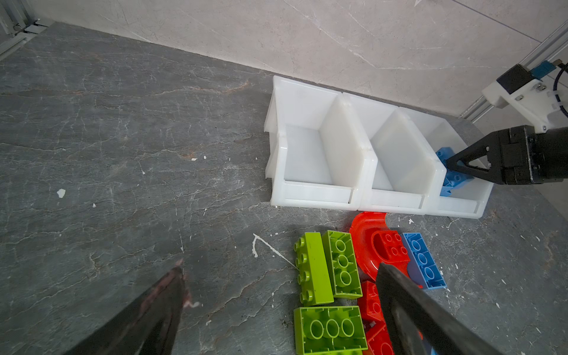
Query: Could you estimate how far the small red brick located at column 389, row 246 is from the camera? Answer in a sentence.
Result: The depth is 10.2 inches.
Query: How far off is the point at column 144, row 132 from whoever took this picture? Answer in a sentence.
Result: I'd estimate 10.8 inches.
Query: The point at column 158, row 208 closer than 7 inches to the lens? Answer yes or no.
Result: no
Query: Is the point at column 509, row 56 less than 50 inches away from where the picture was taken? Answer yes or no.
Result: yes
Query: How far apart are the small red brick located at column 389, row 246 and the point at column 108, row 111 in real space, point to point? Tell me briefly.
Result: Roughly 16.5 inches.
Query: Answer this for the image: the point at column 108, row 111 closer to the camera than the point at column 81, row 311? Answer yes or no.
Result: no
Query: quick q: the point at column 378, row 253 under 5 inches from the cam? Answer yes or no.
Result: no
